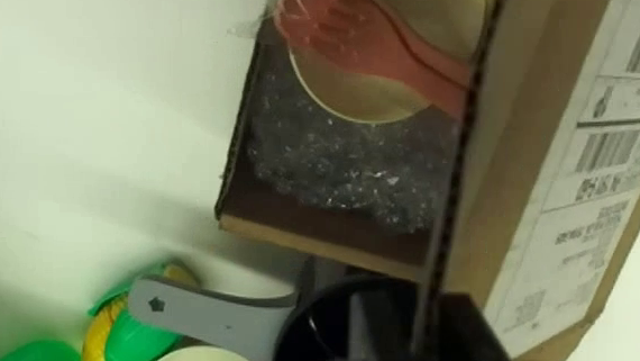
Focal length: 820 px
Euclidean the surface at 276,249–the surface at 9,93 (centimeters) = 16
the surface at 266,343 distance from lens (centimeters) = 36
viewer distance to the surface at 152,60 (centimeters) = 42
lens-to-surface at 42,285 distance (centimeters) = 46
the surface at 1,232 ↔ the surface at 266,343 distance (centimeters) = 18
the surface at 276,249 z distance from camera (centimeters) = 45
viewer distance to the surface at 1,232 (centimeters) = 45
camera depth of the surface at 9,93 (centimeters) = 43
